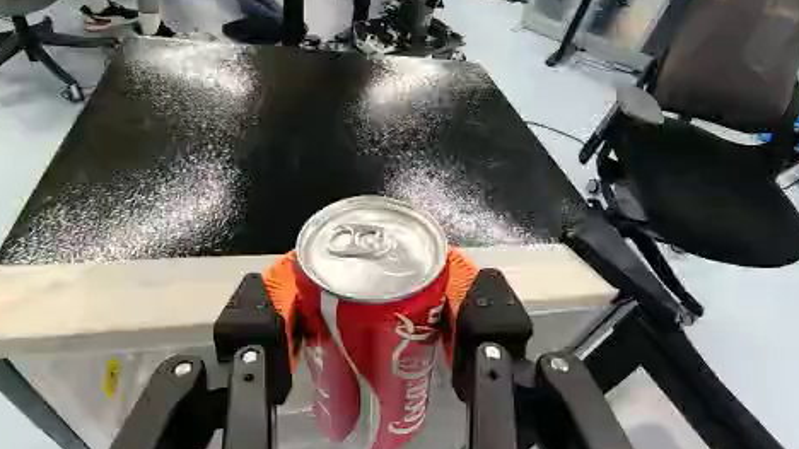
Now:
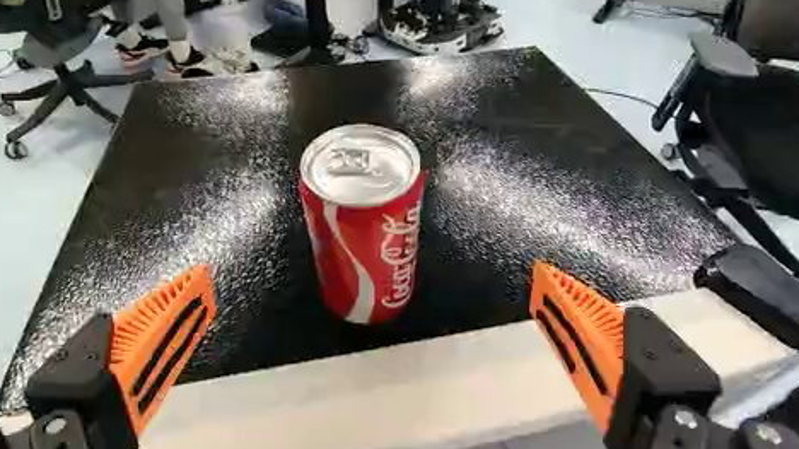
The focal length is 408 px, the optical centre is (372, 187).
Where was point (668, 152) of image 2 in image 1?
[592, 187]
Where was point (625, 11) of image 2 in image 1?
[574, 59]
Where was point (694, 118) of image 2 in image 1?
[612, 156]
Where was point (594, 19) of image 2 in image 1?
[547, 62]
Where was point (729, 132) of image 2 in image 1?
[639, 172]
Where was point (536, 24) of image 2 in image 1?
[495, 57]
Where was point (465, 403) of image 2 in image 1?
hidden
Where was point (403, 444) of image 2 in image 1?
hidden
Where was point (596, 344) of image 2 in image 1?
moved
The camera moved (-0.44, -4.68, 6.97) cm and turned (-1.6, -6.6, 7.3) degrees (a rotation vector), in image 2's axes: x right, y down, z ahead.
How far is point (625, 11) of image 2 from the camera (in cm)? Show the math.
Match in image 1: (574, 59)
Lens distortion: small
Without the rotation = (574, 59) rotated by (1.6, 6.6, -7.3) degrees = (618, 8)
Parallax in x = 618 − 625 = -7 px, too small to triangulate
Depth ≈ 275.5 cm
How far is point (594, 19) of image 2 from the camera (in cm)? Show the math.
Match in image 1: (547, 62)
Lens distortion: small
Without the rotation = (547, 62) rotated by (1.6, 6.6, -7.3) degrees = (588, 16)
Parallax in x = 588 − 594 = -6 px, too small to triangulate
Depth ≈ 262.6 cm
